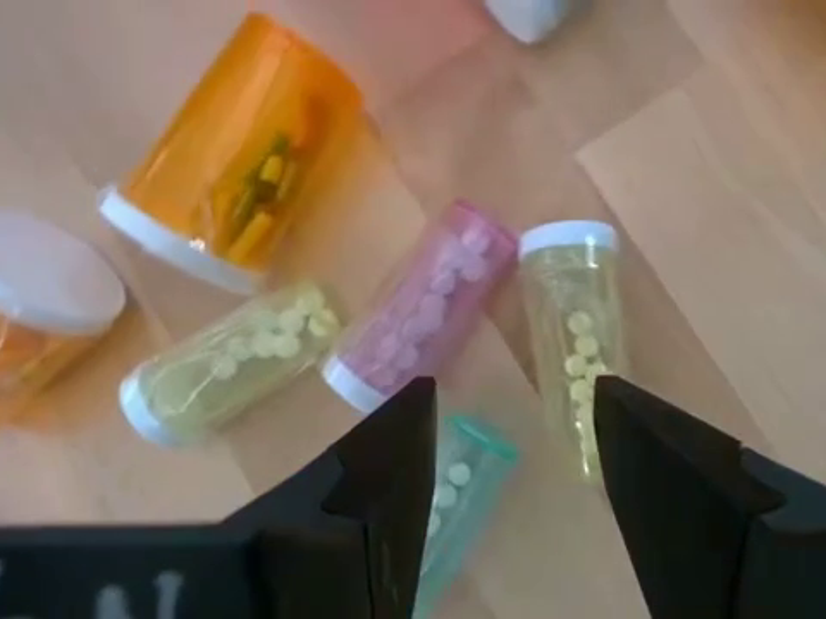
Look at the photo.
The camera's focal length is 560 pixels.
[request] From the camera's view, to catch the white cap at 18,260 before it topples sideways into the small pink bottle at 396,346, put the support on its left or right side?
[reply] Right
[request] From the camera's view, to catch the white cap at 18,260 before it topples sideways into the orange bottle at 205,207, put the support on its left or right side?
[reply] Right
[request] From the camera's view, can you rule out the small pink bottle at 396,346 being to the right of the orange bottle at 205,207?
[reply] No
